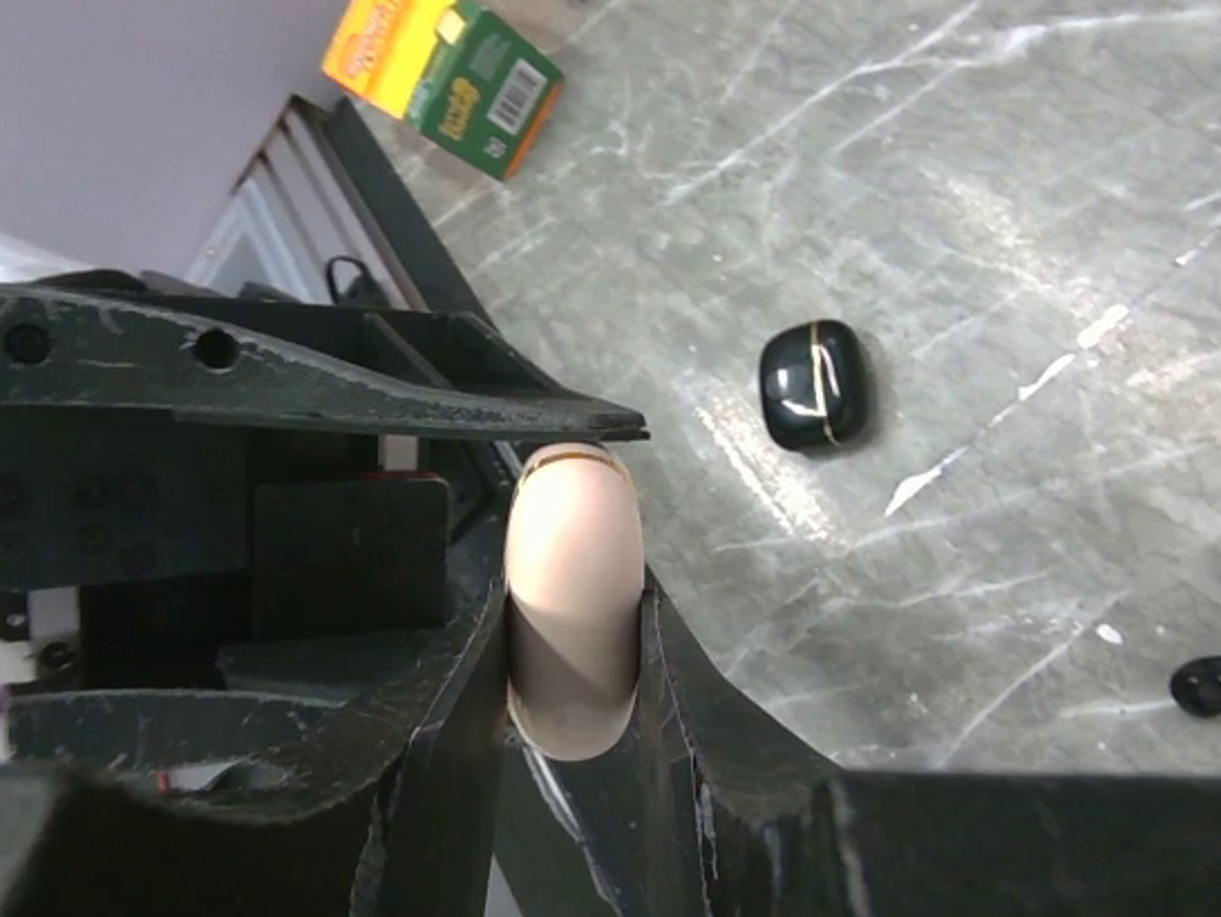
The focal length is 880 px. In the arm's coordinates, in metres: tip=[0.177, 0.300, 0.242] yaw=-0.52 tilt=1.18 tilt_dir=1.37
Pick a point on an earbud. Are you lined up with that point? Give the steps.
Earbud: pixel (1199, 689)
Where the gripper would land if it went straight down: (575, 616)
Gap right in the picture ≈ 0.072 m
Gap up in the picture ≈ -0.013 m
Picture right, in the arm's axes = (cos(yaw), sin(yaw)) = (cos(-0.52), sin(-0.52)) = (0.868, -0.497)
Picture up, in the arm's axes = (-sin(yaw), cos(yaw)) = (0.497, 0.868)
Move = gap right × picture right + gap up × picture up = 0.072 × (0.868, -0.497) + (-0.013) × (0.497, 0.868) = (0.056, -0.047) m
Target = tip + move = (0.177, 0.300) + (0.056, -0.047) = (0.233, 0.253) m
Distance to move = √(0.056² + (-0.047)²) = 0.073 m
Lined up (within 0.02 m)? 0.073 ≥ 0.02, so no
